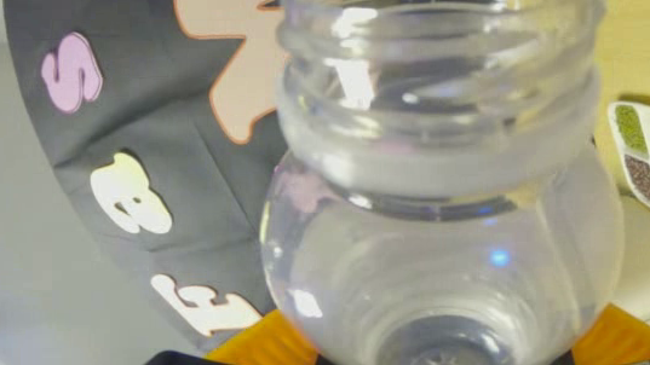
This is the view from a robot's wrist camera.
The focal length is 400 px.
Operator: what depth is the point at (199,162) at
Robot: Around 0.843 m.
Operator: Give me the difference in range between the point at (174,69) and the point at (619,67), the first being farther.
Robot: Around 0.432 m.
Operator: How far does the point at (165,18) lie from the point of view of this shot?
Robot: Around 0.733 m.
